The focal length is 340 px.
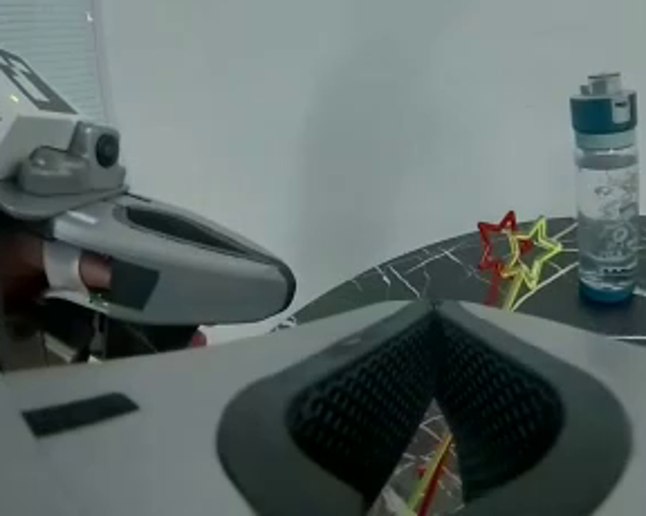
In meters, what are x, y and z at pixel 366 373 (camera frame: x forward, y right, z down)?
(0.087, 0.010, 0.028)

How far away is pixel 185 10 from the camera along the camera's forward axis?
0.834 metres

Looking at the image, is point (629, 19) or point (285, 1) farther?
point (285, 1)

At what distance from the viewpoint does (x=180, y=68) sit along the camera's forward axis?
93.0 centimetres

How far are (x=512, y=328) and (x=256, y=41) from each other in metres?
0.877

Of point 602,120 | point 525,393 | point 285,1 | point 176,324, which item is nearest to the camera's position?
point 525,393

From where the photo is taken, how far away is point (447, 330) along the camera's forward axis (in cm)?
10.5

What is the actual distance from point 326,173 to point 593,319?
25.16 inches

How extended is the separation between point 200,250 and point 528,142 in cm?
60.5

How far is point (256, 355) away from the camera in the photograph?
8.4cm

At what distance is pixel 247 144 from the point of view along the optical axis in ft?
2.959

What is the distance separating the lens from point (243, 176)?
0.961 m

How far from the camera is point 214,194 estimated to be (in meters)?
1.063

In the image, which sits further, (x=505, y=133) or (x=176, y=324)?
(x=505, y=133)

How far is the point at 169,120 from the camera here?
3.424 ft

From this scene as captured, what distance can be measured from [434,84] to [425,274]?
370 mm

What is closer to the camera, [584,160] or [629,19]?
[584,160]

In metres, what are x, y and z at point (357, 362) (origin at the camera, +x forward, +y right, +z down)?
(0.084, 0.007, 0.025)

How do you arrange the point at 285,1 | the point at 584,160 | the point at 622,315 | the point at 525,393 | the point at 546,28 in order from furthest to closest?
the point at 285,1, the point at 546,28, the point at 622,315, the point at 584,160, the point at 525,393

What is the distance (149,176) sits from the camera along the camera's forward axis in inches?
47.56

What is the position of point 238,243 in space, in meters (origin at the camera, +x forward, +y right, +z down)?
(0.182, -0.042, -0.006)

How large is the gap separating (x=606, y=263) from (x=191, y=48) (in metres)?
1.087
